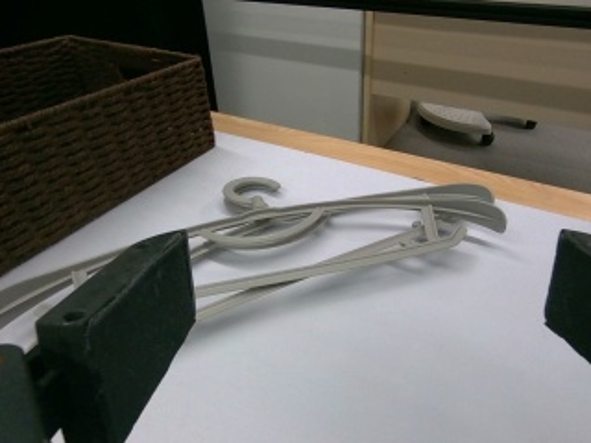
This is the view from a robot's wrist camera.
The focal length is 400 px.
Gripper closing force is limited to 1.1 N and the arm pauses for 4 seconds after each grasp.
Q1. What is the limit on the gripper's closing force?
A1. 1.1 N

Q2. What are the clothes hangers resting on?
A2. The hangers are resting on a white tabletop.

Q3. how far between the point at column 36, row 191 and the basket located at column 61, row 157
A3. 37 millimetres

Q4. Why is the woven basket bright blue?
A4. The woven basket is not blue; it is dark brown.

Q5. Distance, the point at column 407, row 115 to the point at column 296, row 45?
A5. 767 millimetres

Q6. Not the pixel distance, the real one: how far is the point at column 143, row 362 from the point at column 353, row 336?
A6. 243 millimetres

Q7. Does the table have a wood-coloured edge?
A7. Yes, a light wood-coloured strip runs along the table's far edge.

